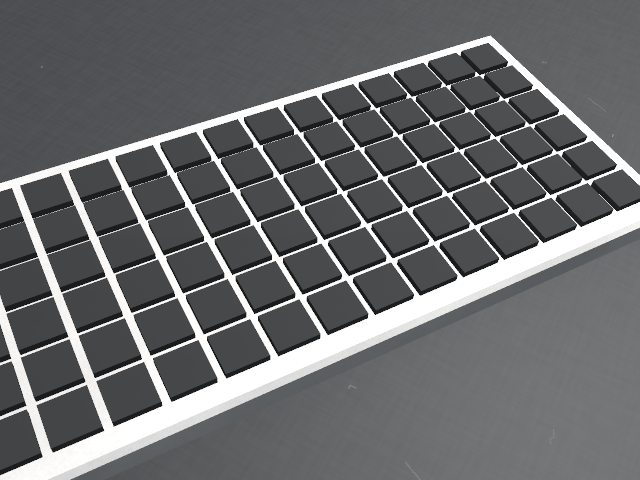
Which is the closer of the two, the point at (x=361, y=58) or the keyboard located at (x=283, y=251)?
keyboard located at (x=283, y=251)
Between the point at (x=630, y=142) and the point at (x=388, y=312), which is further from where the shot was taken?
point at (x=630, y=142)
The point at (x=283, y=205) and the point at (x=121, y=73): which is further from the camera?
point at (x=121, y=73)
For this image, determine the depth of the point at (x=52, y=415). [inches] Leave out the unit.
9
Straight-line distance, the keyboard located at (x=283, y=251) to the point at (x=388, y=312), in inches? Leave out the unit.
2
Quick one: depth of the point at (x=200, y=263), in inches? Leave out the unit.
11
